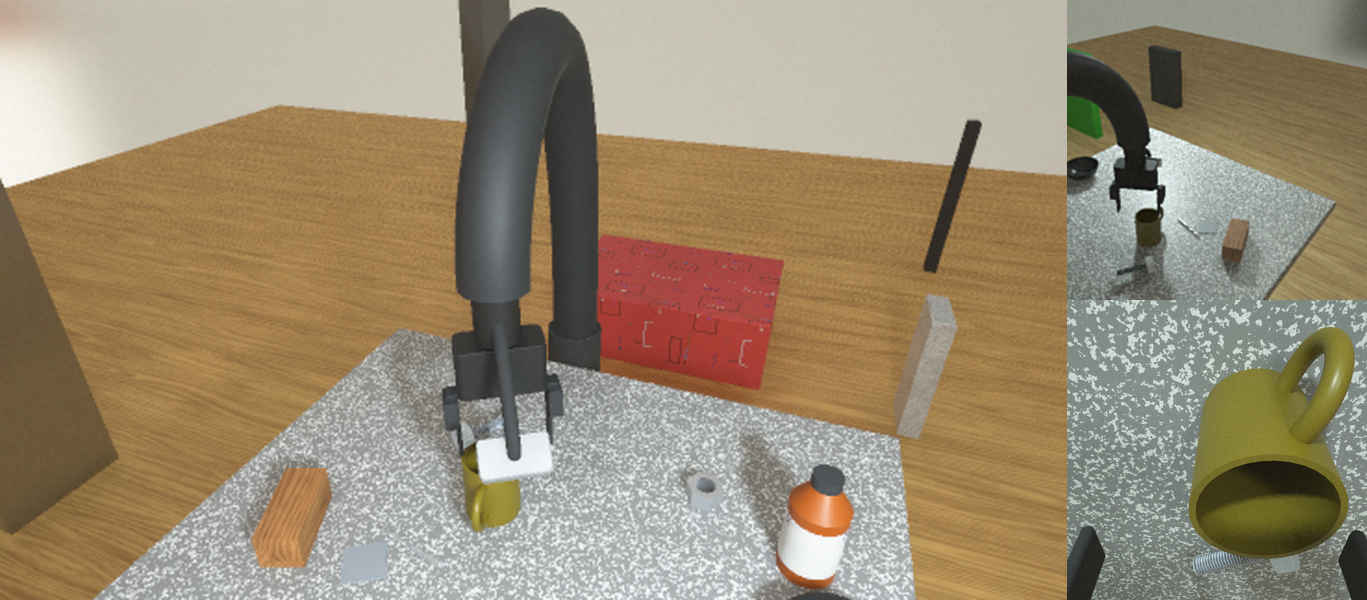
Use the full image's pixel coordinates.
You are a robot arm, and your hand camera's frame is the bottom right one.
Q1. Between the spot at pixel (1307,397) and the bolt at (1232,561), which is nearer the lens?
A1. the spot at pixel (1307,397)

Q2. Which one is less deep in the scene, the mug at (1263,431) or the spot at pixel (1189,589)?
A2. the mug at (1263,431)

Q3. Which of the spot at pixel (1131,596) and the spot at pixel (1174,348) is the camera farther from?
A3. the spot at pixel (1131,596)

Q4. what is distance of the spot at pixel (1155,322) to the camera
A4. 5.9 inches

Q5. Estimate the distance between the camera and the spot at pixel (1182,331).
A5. 6.0 inches

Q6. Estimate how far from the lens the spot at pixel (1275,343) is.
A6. 6.1 inches

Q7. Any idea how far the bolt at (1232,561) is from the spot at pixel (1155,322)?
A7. 7.3 inches

